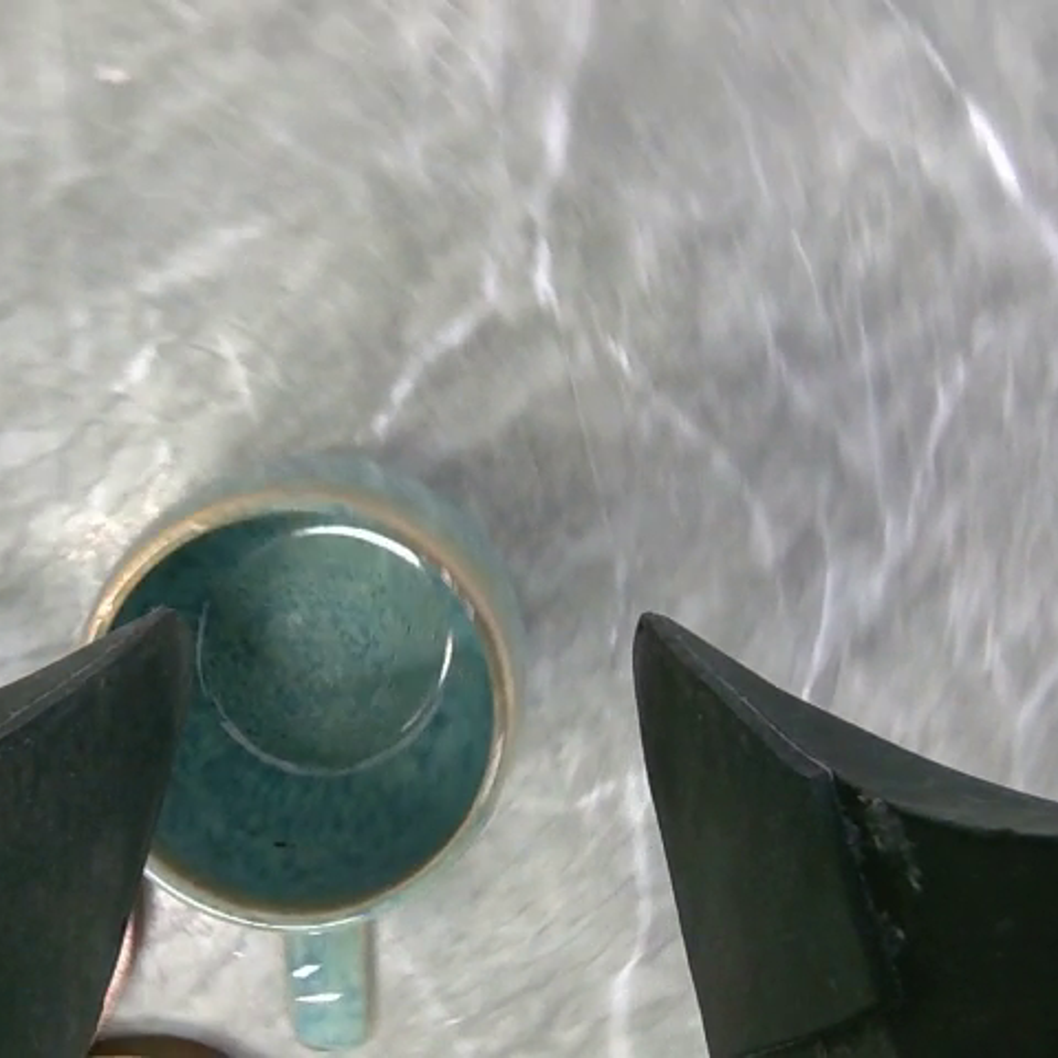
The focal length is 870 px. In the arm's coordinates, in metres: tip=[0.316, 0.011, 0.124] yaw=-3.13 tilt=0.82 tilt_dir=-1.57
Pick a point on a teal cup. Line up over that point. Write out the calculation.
Teal cup: at (347, 605)
Spot straight below the gripper: (416, 591)
Error right in the picture ≈ -0.016 m
Error up in the picture ≈ -0.004 m
Picture right, in the arm's axes = (cos(yaw), sin(yaw)) = (cos(-3.13), sin(-3.13)) = (-1.000, -0.012)
Picture up, in the arm's axes = (-sin(yaw), cos(yaw)) = (0.012, -1.000)
Move = error right × picture right + error up × picture up = -0.016 × (-1.000, -0.012) + (-0.004) × (0.012, -1.000) = (0.016, 0.004) m
New position = tip + move = (0.316, 0.011) + (0.016, 0.004) = (0.332, 0.015) m
Length of the move = √(0.016² + 0.004²) = 0.016 m
Lined up before the move (within 0.02 m)? 0.016 < 0.02, so yes
